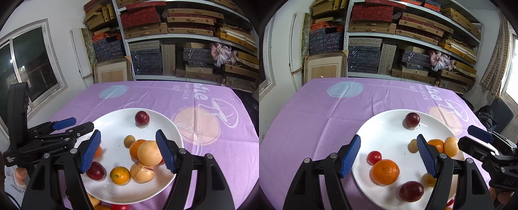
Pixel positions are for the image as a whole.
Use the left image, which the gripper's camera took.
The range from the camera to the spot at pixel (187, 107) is 30.4 centimeters.
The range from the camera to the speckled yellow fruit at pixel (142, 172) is 13.9 centimeters.
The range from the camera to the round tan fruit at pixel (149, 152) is 14.1 centimeters.
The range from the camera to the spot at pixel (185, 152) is 6.3 centimeters.
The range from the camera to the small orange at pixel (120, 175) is 14.0 centimeters.
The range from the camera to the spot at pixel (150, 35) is 90.0 centimeters.
